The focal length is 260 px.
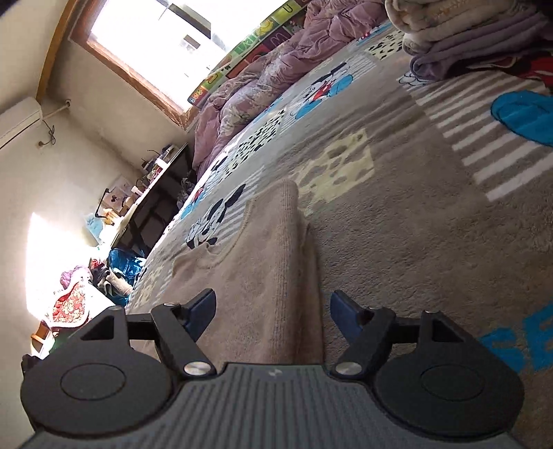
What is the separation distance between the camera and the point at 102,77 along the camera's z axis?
147.5 centimetres

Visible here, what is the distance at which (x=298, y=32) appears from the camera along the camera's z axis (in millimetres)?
1132

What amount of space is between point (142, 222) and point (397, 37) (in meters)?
2.14

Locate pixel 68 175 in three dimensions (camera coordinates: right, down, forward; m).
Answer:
(-1.704, -0.477, 1.589)

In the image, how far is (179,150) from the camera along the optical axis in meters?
1.91

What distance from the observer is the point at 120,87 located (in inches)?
61.13

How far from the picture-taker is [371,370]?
58 mm

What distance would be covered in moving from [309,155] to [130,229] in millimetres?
1305

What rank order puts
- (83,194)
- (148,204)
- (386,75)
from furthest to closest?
(148,204) > (83,194) > (386,75)

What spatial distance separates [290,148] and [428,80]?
0.921 ft

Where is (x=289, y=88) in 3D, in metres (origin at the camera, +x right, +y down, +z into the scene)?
(0.077, -0.692, 1.090)

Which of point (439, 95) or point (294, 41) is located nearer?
point (439, 95)

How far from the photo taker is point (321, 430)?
38 millimetres

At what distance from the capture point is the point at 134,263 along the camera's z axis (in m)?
1.38

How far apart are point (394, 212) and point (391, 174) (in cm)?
4.9

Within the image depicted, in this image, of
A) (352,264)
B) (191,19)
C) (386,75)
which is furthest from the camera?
(191,19)

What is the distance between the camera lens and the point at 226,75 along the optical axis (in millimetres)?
1433

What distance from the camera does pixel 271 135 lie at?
25.79 inches

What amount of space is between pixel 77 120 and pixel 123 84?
0.77 m

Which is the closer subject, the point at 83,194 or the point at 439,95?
the point at 439,95

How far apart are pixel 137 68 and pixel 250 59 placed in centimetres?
94.9

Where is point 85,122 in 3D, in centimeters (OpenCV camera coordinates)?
(-179.7, -106.0, 179.1)

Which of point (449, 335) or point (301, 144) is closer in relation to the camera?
point (449, 335)
